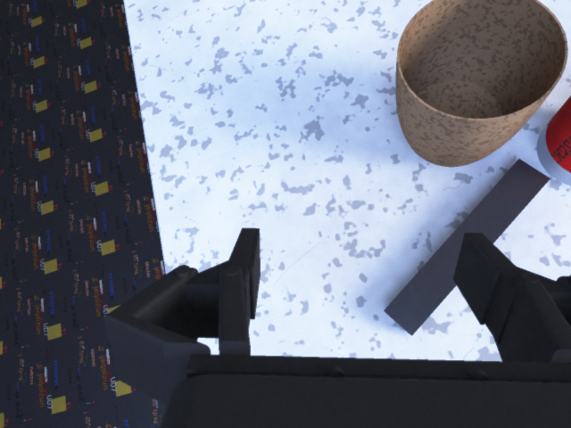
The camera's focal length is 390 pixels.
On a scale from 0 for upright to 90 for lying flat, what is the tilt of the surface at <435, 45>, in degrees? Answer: 4 degrees
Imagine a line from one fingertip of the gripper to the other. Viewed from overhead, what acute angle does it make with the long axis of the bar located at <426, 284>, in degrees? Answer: 47 degrees
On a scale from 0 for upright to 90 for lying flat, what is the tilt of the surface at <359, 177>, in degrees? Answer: 90 degrees
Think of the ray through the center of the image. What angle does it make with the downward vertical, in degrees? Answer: 20 degrees
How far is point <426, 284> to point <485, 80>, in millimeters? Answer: 145 millimetres
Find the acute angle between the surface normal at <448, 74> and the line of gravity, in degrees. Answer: 76 degrees
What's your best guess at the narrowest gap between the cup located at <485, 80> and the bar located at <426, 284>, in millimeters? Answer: 14 millimetres
